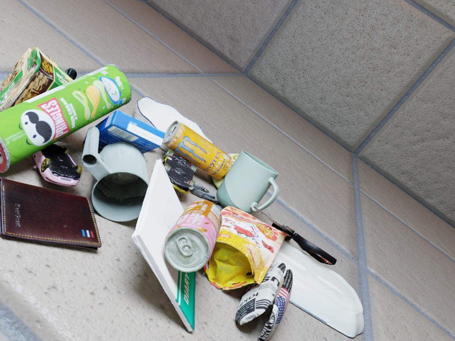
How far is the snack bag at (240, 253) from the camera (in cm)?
70.9
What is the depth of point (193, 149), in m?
0.87
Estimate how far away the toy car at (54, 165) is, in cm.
62.6
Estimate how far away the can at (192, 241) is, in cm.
56.8
